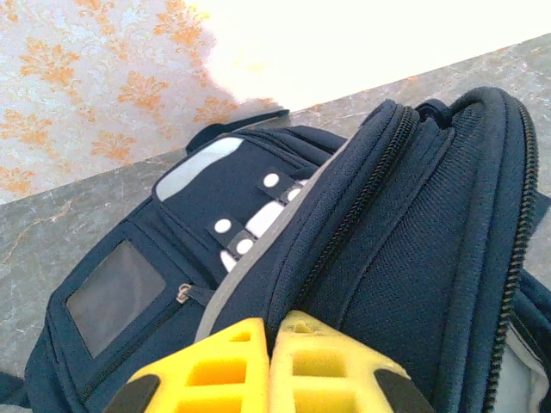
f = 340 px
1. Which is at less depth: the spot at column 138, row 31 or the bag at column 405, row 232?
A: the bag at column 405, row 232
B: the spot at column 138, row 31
A
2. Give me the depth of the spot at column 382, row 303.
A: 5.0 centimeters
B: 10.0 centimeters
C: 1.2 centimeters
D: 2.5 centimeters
B
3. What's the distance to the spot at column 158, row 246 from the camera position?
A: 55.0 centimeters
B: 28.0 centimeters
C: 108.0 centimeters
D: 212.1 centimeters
B
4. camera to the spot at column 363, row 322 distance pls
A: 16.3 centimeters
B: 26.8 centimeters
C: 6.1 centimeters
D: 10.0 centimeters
D
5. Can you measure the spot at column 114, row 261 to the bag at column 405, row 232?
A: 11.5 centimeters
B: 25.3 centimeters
B
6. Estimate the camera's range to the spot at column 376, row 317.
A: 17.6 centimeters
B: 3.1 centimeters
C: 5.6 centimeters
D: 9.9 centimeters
D
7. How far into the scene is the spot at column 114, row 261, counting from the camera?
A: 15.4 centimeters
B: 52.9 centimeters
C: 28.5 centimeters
C
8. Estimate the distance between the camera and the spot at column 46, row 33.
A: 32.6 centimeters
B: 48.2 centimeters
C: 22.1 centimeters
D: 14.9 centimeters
A
